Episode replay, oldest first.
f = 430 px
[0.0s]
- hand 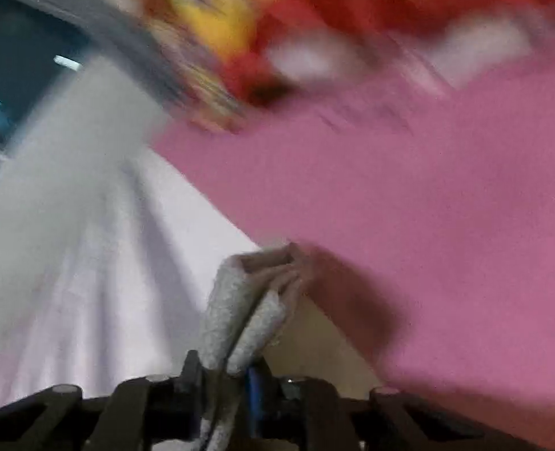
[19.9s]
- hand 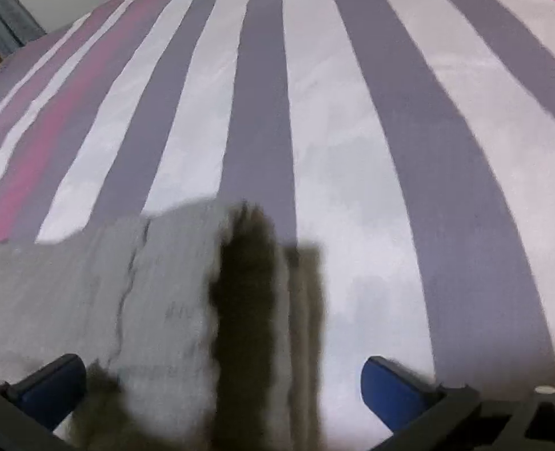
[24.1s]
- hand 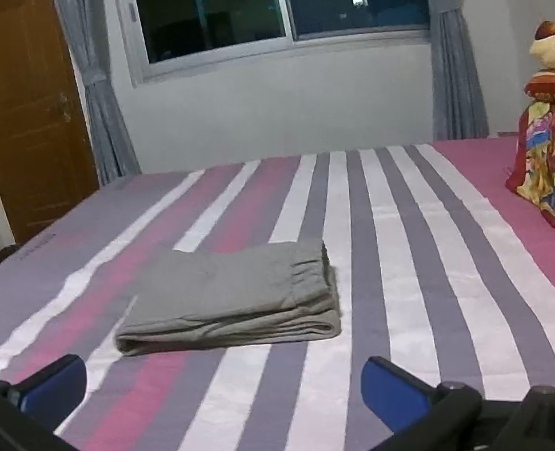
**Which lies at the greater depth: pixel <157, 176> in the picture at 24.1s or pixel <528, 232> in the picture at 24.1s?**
Pixel <157, 176> in the picture at 24.1s.

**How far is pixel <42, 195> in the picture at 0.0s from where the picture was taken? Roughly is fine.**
1.82 metres.

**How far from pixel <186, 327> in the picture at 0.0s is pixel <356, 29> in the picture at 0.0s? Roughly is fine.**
0.30 metres.

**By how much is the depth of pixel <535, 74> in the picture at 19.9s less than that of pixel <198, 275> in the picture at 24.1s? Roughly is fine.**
0.43 metres.

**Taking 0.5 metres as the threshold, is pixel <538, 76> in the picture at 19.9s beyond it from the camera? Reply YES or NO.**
NO.

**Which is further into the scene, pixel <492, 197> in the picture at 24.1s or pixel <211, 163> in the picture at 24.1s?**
Pixel <211, 163> in the picture at 24.1s.

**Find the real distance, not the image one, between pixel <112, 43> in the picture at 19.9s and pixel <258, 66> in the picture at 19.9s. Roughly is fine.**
0.38 metres.

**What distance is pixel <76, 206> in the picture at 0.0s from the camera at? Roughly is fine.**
1.89 metres.

